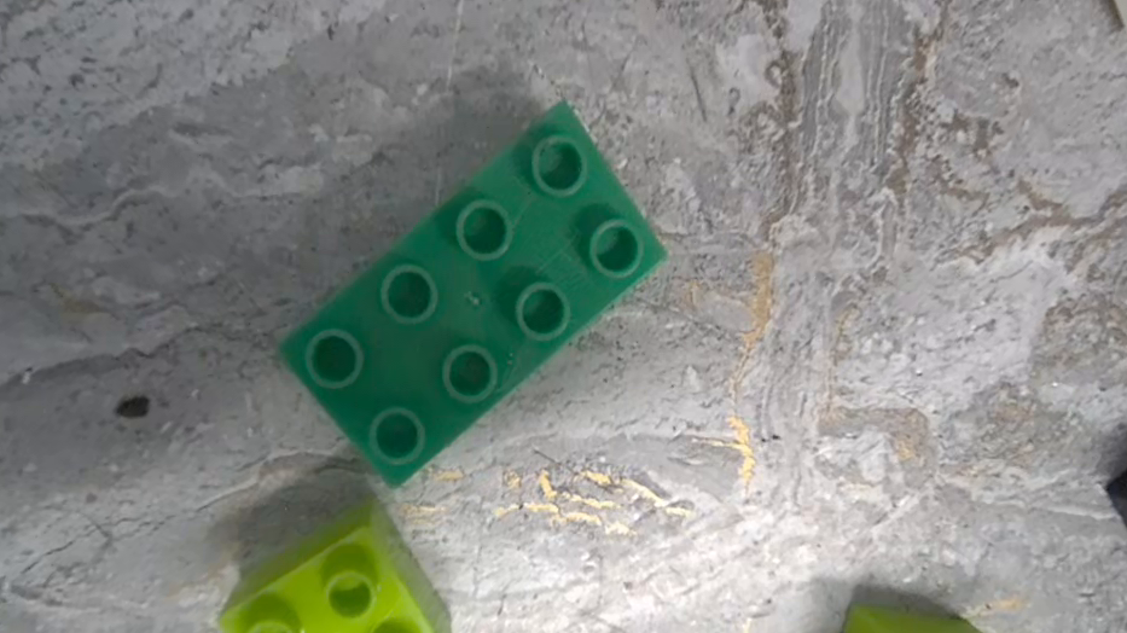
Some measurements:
If someone accidentally deleted half the image and the lime brick at (336, 627) survived, which half went, left or right? right
Is the horizontal gap from the lime brick at (336, 627) to the right edge bigger than half the image width? yes
